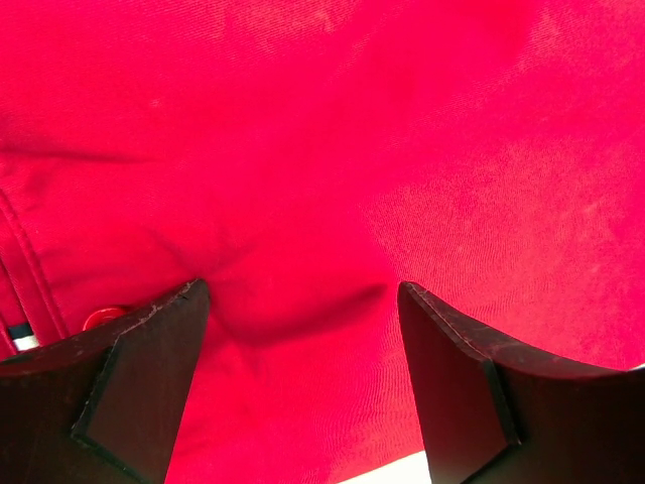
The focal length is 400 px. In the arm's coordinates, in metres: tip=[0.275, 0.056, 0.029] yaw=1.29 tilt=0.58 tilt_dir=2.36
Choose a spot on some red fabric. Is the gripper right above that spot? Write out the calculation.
Red fabric: at (323, 171)
Going straight down, the gripper lands at: (295, 282)
Gap right in the picture ≈ 0.012 m
Gap up in the picture ≈ 0.042 m
Picture right, in the arm's axes = (cos(yaw), sin(yaw)) = (cos(1.29), sin(1.29)) = (0.277, 0.961)
Picture up, in the arm's axes = (-sin(yaw), cos(yaw)) = (-0.961, 0.277)
Move = gap right × picture right + gap up × picture up = 0.012 × (0.277, 0.961) + 0.042 × (-0.961, 0.277) = (-0.037, 0.023) m
Target = tip + move = (0.275, 0.056) + (-0.037, 0.023) = (0.238, 0.079) m
Length of the move = √((-0.037)² + 0.023²) = 0.044 m
Lined up (within 0.02 m)? 0.044 ≥ 0.02, so no
